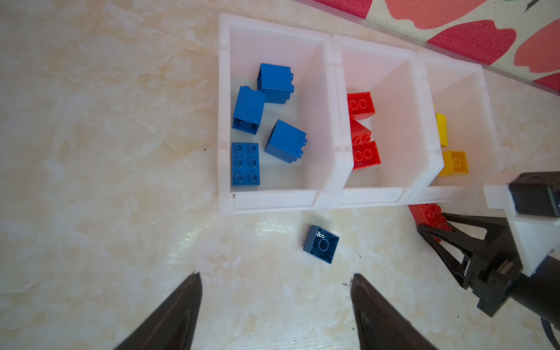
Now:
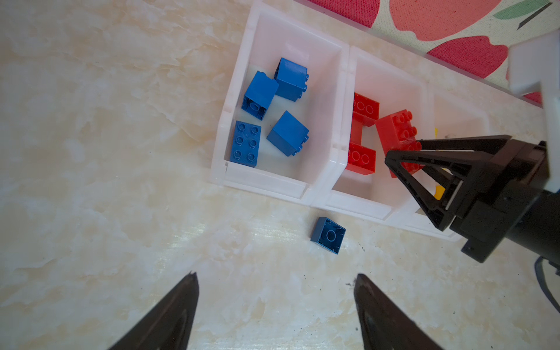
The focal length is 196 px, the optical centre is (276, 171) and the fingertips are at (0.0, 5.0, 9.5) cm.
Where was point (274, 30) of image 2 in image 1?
[249, 39]
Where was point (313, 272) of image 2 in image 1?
[307, 282]
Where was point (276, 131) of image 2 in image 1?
[274, 145]
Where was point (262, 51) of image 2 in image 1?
[241, 62]
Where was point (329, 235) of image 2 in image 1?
[321, 244]
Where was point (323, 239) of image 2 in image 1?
[315, 249]
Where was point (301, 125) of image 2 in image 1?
[297, 130]
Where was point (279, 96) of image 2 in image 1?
[268, 103]
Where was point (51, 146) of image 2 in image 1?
[29, 167]
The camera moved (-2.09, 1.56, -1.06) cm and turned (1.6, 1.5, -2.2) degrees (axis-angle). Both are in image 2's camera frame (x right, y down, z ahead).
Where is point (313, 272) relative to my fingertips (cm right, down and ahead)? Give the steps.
Match in image 1: (307, 282)
Lens distortion: small
Corrected for the turn = (307, 282) rotated by (-1.6, -1.5, 2.2) degrees = (298, 290)
Shift in y = 290 - 272 = 18 px
Pixels from centre = 290 - 171 = 119 px
Depth = (focal length × move down - pixels from centre × move ahead) / shift = (196 × 1.56 - 119 × (-1.06)) / 18 = (305.76 - (-126.14)) / 18 = 431.9 / 18 = 24.0 cm
Right of the camera ≈ 4.6 cm
Down from the camera ≈ 11.6 cm
Offset = (right, down, depth) - fingertips = (4.6, 11.6, 24.0) - (0.0, 5.0, 9.5) = (4.6, 6.6, 14.5) cm
If I closed now, would that point be between the fingertips? no
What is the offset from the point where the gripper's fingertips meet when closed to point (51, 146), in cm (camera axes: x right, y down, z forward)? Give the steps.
Match in image 1: (29, 167)
Lens distortion: small
Corrected for the turn = (29, 167) rotated by (-1.6, -1.5, 2.2) degrees = (16, 163)
Shift in x = 16 - 51 = -35 px
Pixels from centre = 16 - 276 = -260 px
Depth = (focal length × move right - pixels from centre × move ahead) / shift = (196 × (-2.09) - (-260) × (-1.06)) / (-35) = (-409.64 - 275.6) / (-35) = -685.24 / (-35) = 19.6 cm
Right of the camera = (x - centre x) × depth / focal length = (51 - 276) × 19.6 / 196 = -22.5 cm
Down from the camera = (y - centre y) × depth / focal length = (146 - 171) × 19.6 / 196 = -2.5 cm
Offset = (right, down, depth) - fingertips = (-22.5, -2.5, 19.6) - (0.0, 5.0, 9.5) = (-22.5, -7.5, 10.1) cm
If I closed now, would that point be between the fingertips? no
